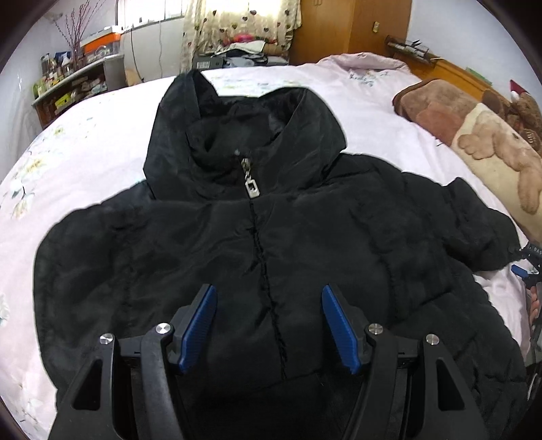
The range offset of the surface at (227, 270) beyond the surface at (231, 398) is 41 mm.
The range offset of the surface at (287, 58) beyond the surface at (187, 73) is 993 mm.
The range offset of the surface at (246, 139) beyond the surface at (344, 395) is 131 mm.
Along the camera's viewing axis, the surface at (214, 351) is 101 mm out.
